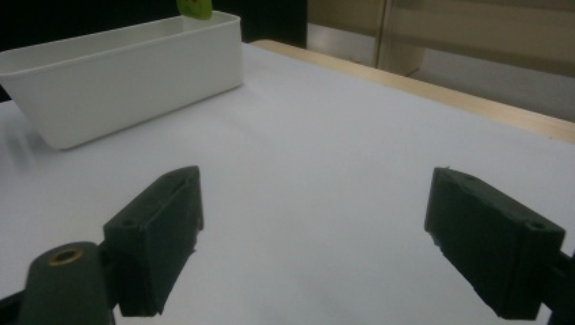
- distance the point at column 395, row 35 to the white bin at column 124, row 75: 67.3 inches
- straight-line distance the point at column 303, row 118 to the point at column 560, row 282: 12.9 inches
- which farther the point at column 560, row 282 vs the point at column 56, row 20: the point at column 56, row 20
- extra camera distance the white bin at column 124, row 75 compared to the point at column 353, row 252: 4.6 inches
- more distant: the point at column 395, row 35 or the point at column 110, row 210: the point at column 395, row 35
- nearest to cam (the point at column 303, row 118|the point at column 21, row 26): the point at column 303, row 118
